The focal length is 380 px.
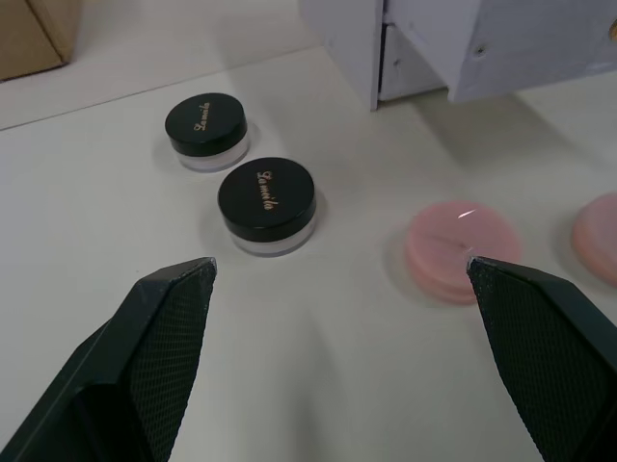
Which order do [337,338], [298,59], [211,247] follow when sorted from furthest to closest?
[298,59], [211,247], [337,338]

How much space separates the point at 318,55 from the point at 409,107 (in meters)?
0.103

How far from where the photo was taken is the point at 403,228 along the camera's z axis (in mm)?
205

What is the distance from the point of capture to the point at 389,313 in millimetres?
178

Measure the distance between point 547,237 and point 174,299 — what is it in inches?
7.57

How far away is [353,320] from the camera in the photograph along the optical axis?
178mm

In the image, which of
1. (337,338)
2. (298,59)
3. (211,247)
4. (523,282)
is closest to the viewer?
(523,282)

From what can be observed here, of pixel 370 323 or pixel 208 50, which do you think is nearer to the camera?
pixel 370 323

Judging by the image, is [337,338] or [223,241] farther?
[223,241]

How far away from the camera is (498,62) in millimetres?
158

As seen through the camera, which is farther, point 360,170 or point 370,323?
point 360,170

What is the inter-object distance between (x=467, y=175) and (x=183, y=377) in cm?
20.1

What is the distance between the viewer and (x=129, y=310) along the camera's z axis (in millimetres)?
66

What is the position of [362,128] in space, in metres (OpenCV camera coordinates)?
(0.040, -0.068, 0.262)

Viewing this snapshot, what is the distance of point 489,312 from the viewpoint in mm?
91

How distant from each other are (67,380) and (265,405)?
0.381 feet

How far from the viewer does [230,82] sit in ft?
1.036

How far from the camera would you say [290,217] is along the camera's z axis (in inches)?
7.44

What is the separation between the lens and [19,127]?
1.026 ft

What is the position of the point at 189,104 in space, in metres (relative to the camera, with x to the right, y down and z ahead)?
(-0.078, -0.083, 0.257)

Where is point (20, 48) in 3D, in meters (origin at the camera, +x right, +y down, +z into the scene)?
(-0.249, -0.157, 0.332)

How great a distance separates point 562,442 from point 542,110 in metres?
0.249

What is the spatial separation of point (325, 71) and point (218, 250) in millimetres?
181
